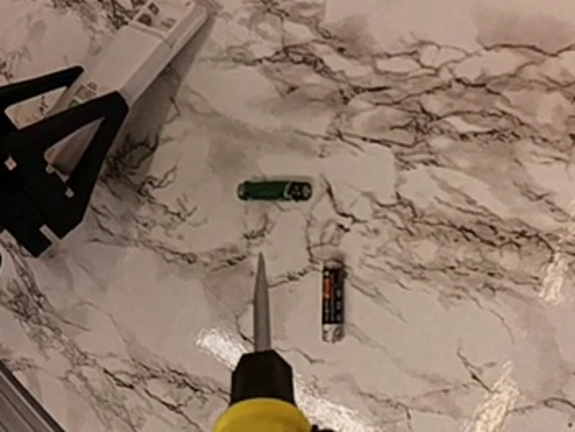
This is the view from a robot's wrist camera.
Q1. Which one is deeper in the image, point [291, 104] or point [534, 383]?
A1. point [291, 104]

Q2. closer to camera: point [211, 396] or point [97, 20]?
A2. point [211, 396]

Q3. If I'm looking through this camera, how far away is point [332, 303]? I need it in centimeters.
A3. 28.6 centimeters

Q4. If I'm looking through this camera, how far away is point [321, 220]? I need it in centimeters.
A4. 30.1 centimeters

Q5. What depth would a depth sensor at the camera report for point [437, 332]? I need it in centimeters.
A5. 26.5 centimeters

Q6. Compute the norm of the vector from point [211, 396] to point [291, 104]. I need it in centimeters.
A6. 17.8 centimeters

